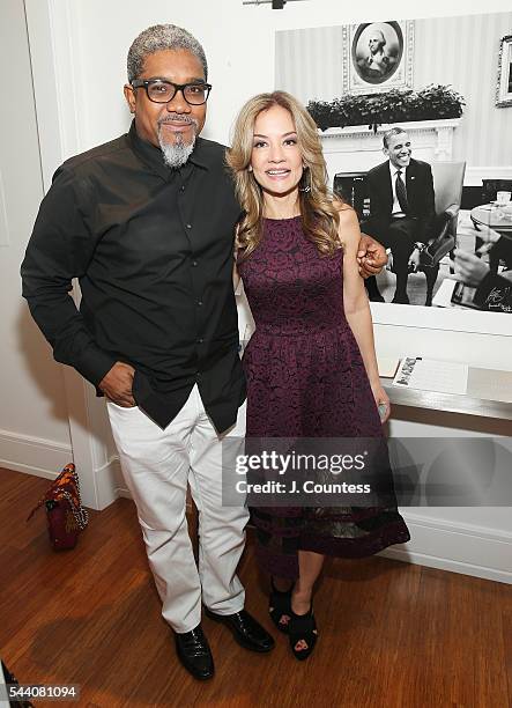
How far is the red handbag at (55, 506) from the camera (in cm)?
251.0
